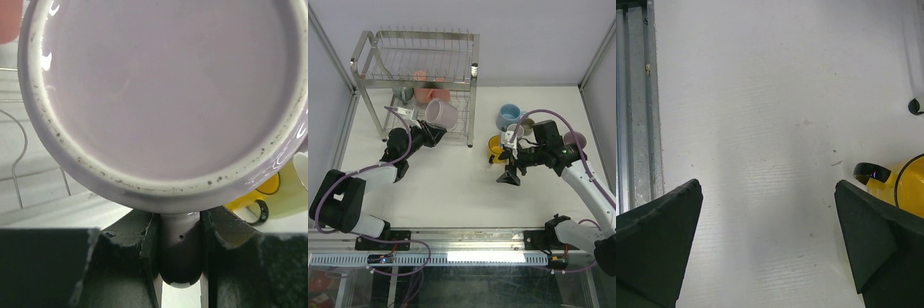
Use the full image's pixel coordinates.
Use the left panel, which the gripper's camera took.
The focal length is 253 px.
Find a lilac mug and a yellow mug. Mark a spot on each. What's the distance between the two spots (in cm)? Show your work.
Lilac mug: pixel (172, 90), depth ≈ 8.5 cm
Yellow mug: pixel (261, 196), depth ≈ 33.2 cm
Offset in the image plane ≈ 12.9 cm
Depth offset = 33.2 − 8.5 = 24.7 cm
Straight-line distance = √(offset in the image plane² + depth offset²) = √(12.9² + 24.7²) = 27.9 cm
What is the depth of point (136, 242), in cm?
6.4
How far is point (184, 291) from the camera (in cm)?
29.3
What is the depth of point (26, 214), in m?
0.241
